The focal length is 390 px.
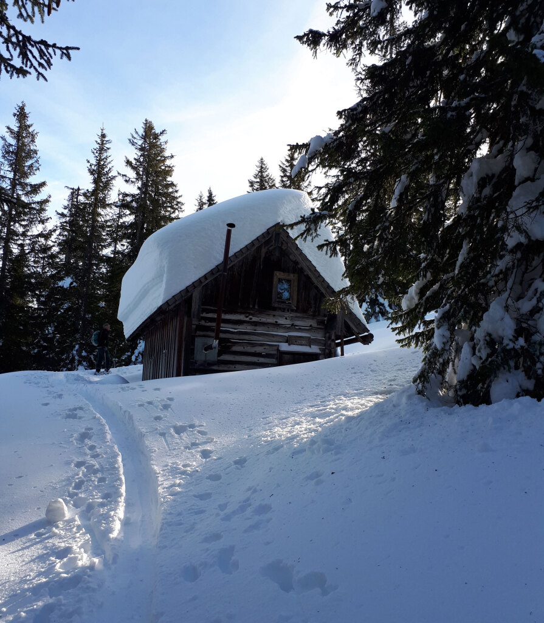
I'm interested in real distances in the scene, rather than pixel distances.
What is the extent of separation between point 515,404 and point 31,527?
14.0ft

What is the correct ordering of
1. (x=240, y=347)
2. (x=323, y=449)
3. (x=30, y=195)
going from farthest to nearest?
(x=30, y=195) → (x=240, y=347) → (x=323, y=449)

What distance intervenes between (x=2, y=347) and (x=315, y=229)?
25.0 m

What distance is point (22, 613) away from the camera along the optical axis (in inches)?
93.7

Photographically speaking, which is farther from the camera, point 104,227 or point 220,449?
point 104,227

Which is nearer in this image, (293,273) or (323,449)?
(323,449)

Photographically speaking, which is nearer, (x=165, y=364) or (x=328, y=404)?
(x=328, y=404)

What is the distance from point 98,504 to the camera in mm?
3781

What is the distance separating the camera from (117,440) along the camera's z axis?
566 centimetres

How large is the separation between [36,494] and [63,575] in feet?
5.05

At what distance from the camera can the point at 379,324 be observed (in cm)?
3341

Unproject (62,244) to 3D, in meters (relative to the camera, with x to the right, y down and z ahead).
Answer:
(-15.65, -4.97, 29.08)

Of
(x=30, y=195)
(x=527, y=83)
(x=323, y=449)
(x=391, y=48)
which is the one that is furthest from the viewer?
(x=30, y=195)

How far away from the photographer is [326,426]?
452 centimetres

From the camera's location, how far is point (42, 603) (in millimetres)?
2465

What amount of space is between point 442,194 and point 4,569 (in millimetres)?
5211

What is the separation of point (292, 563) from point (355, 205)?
381cm

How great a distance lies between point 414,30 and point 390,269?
9.04 feet

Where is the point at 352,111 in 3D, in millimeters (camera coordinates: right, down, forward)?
(969, -2412, 4707)

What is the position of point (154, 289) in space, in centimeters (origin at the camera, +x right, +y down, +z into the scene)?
(-363, -69, 1205)

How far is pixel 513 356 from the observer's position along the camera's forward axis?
3.26 meters

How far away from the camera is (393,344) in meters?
19.0

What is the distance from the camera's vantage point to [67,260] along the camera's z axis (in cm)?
2938
